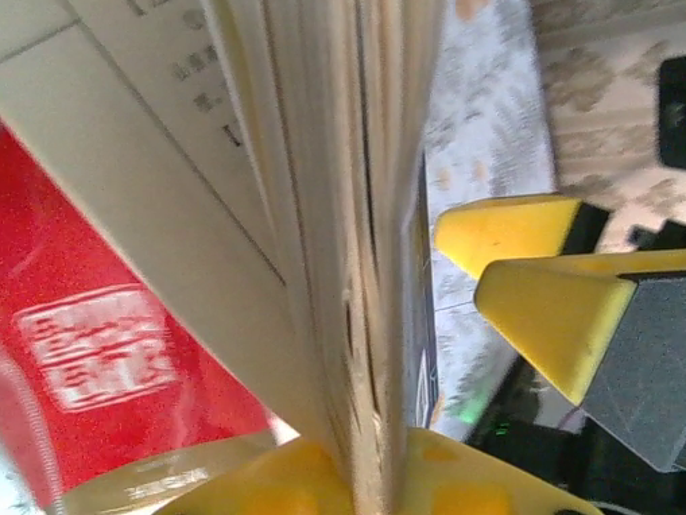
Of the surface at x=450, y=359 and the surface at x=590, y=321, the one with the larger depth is the surface at x=450, y=359.
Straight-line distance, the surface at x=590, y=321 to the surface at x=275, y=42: four inches.
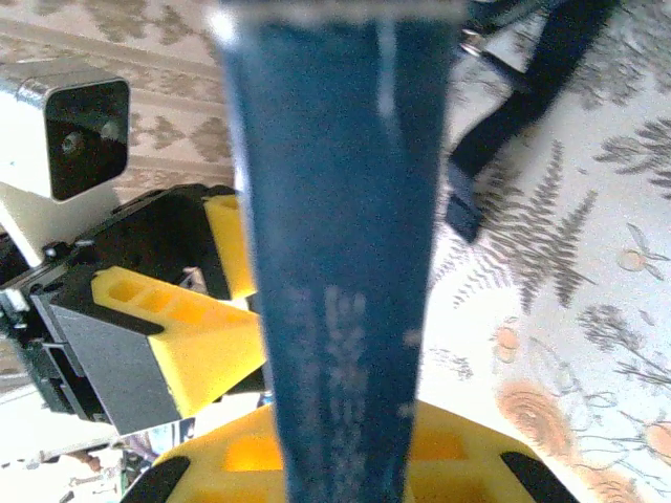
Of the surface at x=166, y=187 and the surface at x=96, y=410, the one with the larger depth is the surface at x=166, y=187.
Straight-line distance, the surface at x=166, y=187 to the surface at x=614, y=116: twenty-three inches.
